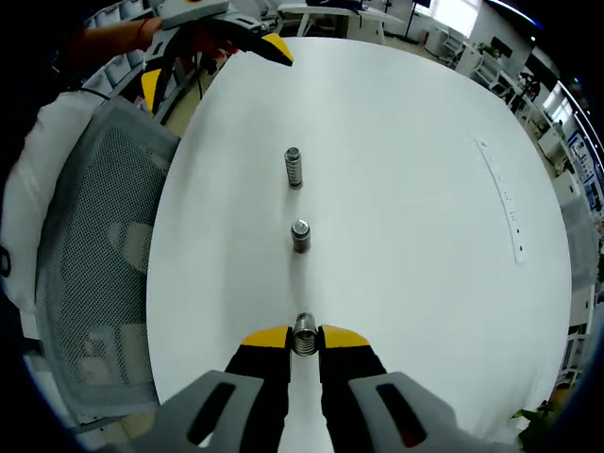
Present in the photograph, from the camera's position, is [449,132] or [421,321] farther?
[449,132]

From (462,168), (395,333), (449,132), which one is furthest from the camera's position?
(449,132)

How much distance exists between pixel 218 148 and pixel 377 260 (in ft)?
0.858

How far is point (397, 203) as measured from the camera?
225 millimetres

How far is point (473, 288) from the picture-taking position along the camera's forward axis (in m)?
0.190

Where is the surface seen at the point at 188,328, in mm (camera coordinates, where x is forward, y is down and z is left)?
(180, 108, 134)

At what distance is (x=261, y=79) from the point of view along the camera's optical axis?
31.3 centimetres

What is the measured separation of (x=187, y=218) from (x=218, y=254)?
0.069 meters

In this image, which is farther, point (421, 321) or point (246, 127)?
point (246, 127)

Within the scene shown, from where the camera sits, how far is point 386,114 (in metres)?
0.278

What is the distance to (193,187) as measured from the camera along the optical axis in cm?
23.3

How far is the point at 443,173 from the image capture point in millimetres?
242

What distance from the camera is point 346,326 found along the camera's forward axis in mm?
184

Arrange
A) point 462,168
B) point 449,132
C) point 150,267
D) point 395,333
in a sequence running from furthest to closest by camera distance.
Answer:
point 449,132
point 462,168
point 150,267
point 395,333

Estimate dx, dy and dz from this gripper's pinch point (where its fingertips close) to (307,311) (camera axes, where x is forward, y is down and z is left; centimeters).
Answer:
(6.3, 1.6, 0.3)

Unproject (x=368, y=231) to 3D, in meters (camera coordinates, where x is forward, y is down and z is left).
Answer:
(0.214, -0.003, -0.070)

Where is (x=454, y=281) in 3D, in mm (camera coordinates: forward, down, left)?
(194, 60, -187)

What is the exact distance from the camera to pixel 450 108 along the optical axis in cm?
30.7

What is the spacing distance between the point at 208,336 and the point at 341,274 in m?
0.161

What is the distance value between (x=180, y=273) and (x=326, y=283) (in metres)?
0.169

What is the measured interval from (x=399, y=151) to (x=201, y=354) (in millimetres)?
371

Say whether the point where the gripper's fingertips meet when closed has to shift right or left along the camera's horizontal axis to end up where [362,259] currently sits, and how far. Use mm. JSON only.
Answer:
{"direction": "right", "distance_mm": 57}

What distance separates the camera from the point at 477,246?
20.7cm

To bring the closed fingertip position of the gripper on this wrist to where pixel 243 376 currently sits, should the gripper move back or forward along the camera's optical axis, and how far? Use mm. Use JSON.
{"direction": "back", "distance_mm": 68}

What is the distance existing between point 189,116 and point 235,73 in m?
1.506

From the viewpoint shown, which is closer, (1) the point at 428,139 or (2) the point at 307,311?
(2) the point at 307,311

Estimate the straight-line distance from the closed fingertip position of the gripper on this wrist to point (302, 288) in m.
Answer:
0.072
